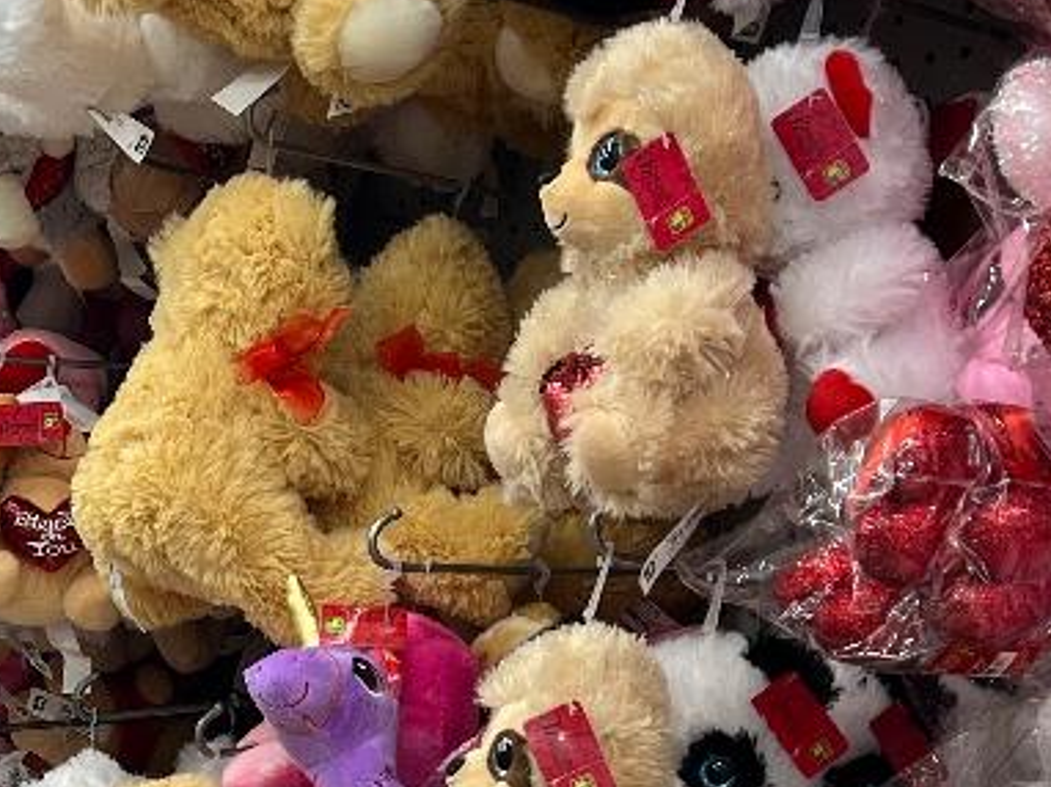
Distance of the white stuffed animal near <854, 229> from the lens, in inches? about 63.2 in
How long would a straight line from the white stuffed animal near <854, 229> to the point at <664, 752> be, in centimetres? about 28.5 cm
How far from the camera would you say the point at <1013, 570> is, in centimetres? about 146.0 cm
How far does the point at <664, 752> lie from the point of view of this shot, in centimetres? about 159.6 cm
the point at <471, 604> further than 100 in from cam nope
